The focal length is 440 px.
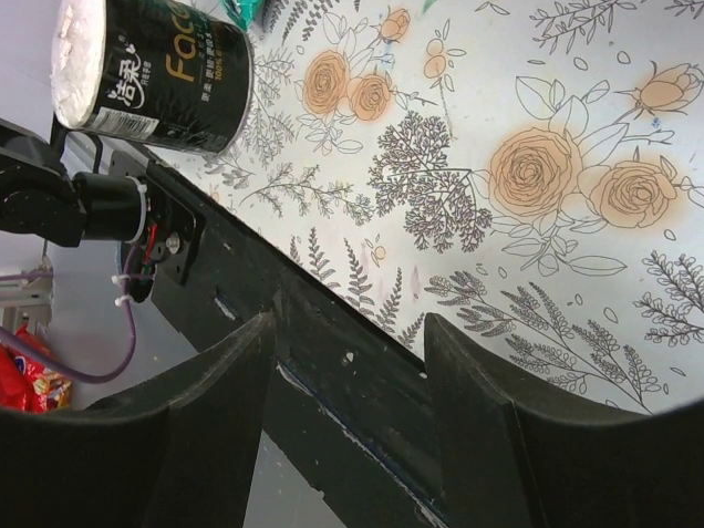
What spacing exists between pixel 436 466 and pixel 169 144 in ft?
0.915

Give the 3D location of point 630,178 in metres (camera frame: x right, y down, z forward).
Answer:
(0.109, -0.033, 0.169)

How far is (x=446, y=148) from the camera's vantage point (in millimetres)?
221

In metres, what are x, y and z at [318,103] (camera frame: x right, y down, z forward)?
(-0.022, -0.103, 0.280)

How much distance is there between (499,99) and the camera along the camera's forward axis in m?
0.203

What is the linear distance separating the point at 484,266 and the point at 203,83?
0.223m

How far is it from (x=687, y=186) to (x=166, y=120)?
29.1cm

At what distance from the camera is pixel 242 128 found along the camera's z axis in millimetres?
332

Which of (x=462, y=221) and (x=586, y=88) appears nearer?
(x=586, y=88)

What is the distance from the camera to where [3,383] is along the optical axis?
0.580m

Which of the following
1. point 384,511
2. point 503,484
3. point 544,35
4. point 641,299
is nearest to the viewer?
point 503,484

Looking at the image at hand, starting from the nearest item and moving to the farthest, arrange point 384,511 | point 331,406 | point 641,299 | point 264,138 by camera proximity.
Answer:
point 641,299 < point 384,511 < point 331,406 < point 264,138

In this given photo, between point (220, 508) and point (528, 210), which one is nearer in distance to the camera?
point (220, 508)

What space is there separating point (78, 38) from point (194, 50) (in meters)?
0.066

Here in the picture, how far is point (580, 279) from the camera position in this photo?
181 mm

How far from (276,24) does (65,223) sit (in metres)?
0.235

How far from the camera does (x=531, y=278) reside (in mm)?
194

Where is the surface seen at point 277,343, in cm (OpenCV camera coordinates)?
(-5.3, 5.7, 31.0)

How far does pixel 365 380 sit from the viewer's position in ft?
0.849

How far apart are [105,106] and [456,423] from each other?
10.89 inches

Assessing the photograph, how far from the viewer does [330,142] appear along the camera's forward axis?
0.897 ft

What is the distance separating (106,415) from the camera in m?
0.063

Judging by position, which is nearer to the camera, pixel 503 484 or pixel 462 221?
pixel 503 484
